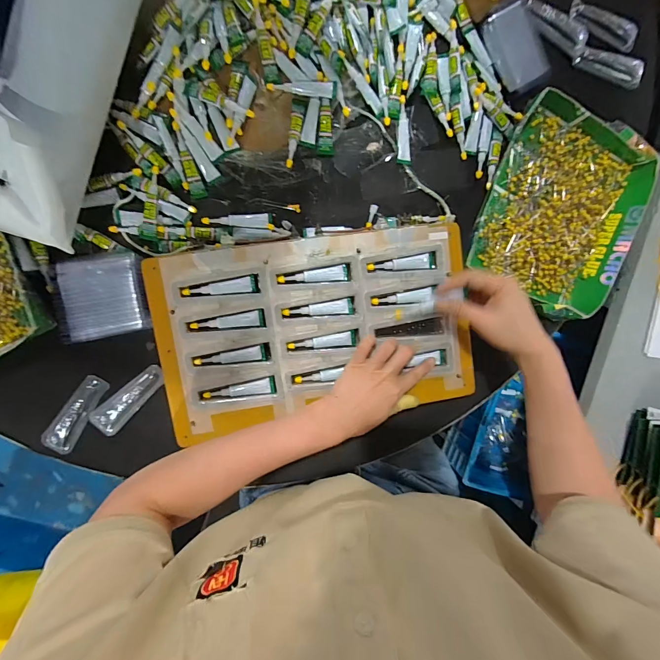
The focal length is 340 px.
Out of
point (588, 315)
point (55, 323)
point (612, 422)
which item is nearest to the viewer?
point (55, 323)

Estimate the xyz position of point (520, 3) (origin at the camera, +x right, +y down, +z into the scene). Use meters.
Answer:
(0.242, -0.415, 0.432)

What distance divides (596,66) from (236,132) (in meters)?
0.510

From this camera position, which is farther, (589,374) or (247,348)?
(589,374)

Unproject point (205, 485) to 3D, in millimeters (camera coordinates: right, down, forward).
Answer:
(-117, 147, 321)

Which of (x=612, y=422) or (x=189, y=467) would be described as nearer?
(x=189, y=467)

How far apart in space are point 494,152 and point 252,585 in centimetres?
54.2

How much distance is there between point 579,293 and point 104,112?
653mm

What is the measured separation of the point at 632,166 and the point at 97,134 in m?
0.697

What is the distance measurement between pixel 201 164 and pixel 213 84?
0.294 ft

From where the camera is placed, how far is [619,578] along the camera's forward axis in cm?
20.8

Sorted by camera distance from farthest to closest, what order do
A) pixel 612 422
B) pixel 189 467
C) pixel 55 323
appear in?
pixel 612 422
pixel 55 323
pixel 189 467

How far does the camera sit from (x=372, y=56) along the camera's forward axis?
422 millimetres

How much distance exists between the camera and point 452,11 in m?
0.436

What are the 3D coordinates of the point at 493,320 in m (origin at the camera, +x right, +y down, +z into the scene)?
(0.175, -0.010, 0.364)

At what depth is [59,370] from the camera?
417 mm

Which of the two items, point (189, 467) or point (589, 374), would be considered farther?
point (589, 374)

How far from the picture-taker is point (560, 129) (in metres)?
0.473

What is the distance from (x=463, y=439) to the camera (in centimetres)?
78.1

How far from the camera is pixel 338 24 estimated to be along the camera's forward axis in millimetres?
412

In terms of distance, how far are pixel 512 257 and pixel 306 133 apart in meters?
0.324

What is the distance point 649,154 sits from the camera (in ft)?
1.532

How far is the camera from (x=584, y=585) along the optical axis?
202 millimetres
